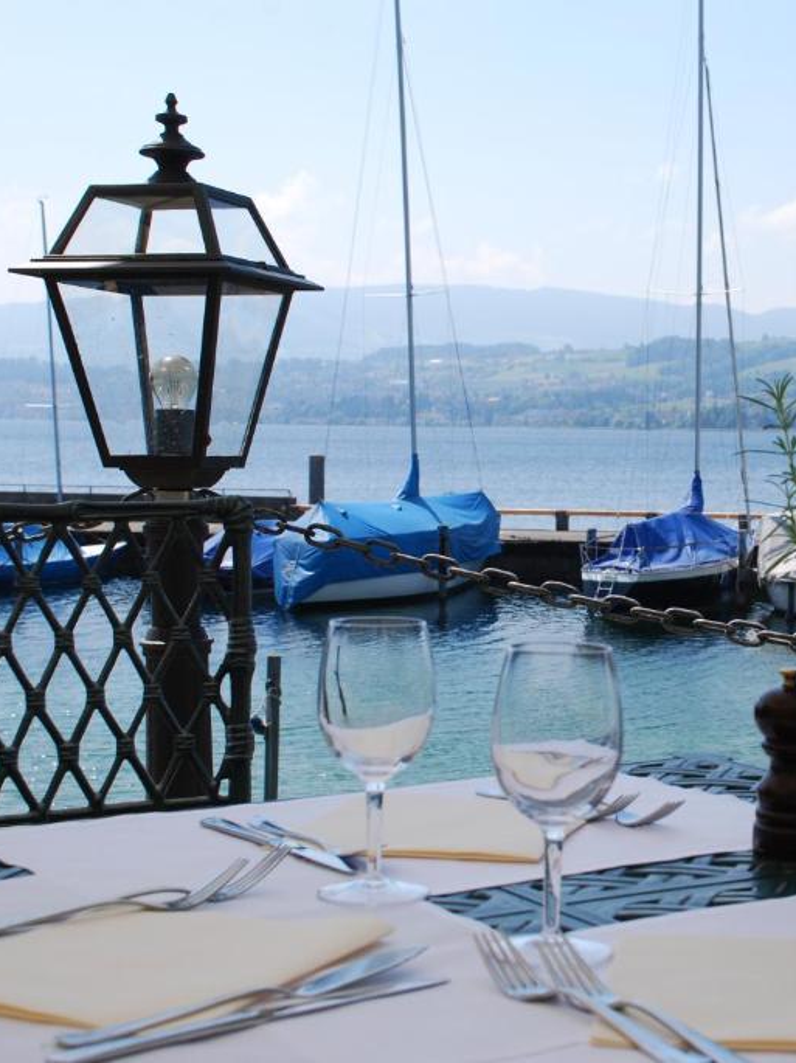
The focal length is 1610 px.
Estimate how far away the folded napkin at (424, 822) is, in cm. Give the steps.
Opposite edges: (308, 825), (541, 839)
True span across the line of sight ~ 25.7 cm
Span in the image = sqrt((541 - 308)**2 + (839 - 825)**2) = 233 px
Depth = focal length * true span / span in the image = 1610 * 25.7 / 233 = 177.6 cm
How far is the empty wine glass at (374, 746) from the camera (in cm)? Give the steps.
Opposite edges: (376, 615), (376, 906)
True span across the line of sight ~ 27.0 cm
Span in the image = 906 - 615 = 291 px
Depth = focal length * true span / span in the image = 1610 * 27.0 / 291 = 149.4 cm
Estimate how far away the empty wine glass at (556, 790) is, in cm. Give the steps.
Opposite edges: (534, 640), (534, 953)
True span across the line of sight ~ 25.0 cm
Span in the image = 953 - 640 = 313 px
Depth = focal length * true span / span in the image = 1610 * 25.0 / 313 = 128.6 cm
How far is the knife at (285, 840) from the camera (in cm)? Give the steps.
Opposite edges: (204, 817), (358, 870)
True span across the line of sight ~ 17.0 cm
Span in the image = sqrt((358 - 204)**2 + (870 - 817)**2) = 163 px
Depth = focal length * true span / span in the image = 1610 * 17.0 / 163 = 167.9 cm
